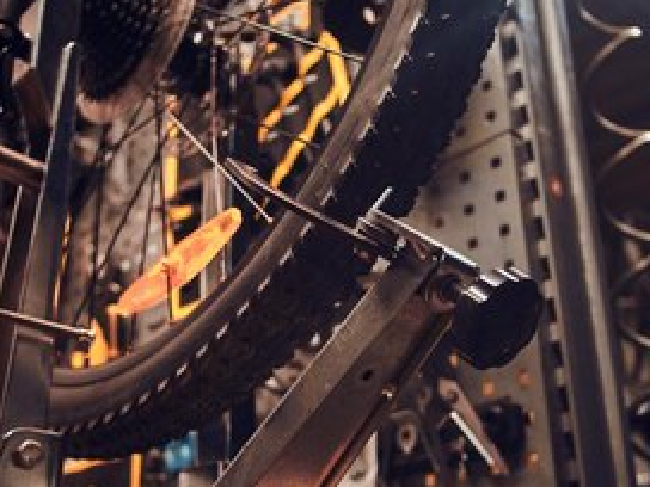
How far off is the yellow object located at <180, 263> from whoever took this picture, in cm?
48.9 centimetres
